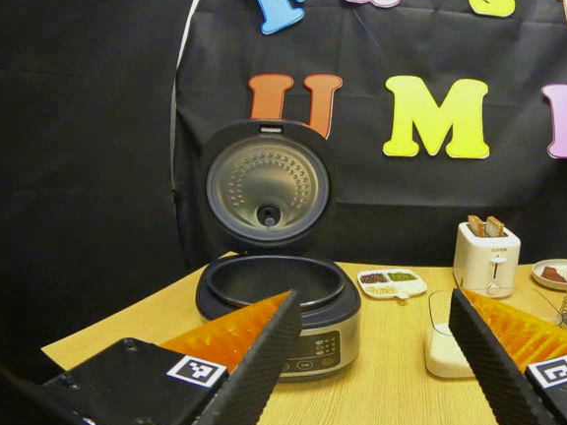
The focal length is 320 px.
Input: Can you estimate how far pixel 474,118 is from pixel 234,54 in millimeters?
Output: I'd say 852 mm.
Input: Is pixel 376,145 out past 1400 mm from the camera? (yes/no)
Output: No.
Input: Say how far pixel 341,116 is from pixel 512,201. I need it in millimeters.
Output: My estimate is 629 mm.
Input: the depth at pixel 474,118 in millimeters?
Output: Roughly 793 mm.
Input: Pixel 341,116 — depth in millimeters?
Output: 921 mm, roughly.
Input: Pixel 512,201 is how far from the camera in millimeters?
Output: Somewhere near 782 mm.
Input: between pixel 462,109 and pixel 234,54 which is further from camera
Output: It would be pixel 234,54.
